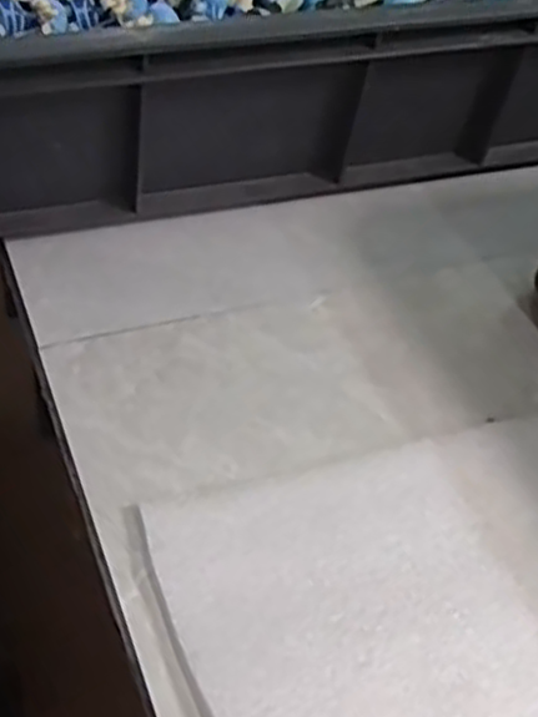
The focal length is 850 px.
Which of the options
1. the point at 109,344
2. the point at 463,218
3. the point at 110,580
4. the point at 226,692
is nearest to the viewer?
the point at 226,692

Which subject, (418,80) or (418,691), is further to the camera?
(418,80)

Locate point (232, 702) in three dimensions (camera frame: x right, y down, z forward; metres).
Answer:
(-0.015, 0.134, 0.328)

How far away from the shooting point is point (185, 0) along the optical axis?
559 mm

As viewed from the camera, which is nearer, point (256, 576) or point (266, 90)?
point (256, 576)

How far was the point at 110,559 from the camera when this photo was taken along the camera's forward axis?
36.9cm

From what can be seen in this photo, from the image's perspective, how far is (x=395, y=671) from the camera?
0.35 m

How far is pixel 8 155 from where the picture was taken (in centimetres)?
45.4

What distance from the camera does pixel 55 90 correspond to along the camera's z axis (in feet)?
1.42

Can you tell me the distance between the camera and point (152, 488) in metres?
0.40

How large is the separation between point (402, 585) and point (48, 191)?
29.1cm

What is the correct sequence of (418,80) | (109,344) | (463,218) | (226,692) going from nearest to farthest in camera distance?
(226,692), (109,344), (418,80), (463,218)

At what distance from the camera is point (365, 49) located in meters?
0.49

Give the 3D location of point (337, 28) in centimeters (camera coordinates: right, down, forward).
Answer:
(3.5, -17.7, 47.2)

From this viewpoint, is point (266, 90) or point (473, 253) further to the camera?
point (473, 253)

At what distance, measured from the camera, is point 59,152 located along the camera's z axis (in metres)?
0.47

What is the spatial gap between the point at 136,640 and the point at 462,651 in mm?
136

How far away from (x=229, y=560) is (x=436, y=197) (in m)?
0.32

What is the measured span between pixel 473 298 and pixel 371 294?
6.1 centimetres

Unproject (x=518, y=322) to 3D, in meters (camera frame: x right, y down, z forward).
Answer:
(0.142, -0.020, 0.518)

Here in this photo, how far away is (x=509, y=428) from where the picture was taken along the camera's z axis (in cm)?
45.3

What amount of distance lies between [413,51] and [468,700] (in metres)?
0.35

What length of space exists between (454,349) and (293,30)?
0.19m
